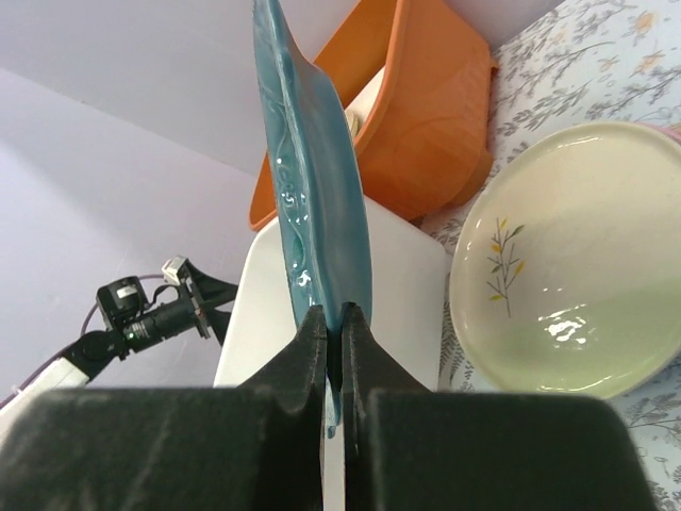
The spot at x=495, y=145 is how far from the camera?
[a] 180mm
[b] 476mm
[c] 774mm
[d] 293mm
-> [b] 476mm
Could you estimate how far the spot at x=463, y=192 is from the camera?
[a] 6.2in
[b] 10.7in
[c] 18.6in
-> [c] 18.6in
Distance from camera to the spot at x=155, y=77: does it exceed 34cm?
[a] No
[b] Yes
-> [b] Yes
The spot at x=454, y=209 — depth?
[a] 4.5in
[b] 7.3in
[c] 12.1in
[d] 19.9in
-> [d] 19.9in
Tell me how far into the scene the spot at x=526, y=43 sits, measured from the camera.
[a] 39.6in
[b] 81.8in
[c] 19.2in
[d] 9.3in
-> [c] 19.2in
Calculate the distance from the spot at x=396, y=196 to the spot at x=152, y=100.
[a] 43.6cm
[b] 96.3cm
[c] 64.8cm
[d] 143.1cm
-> [c] 64.8cm
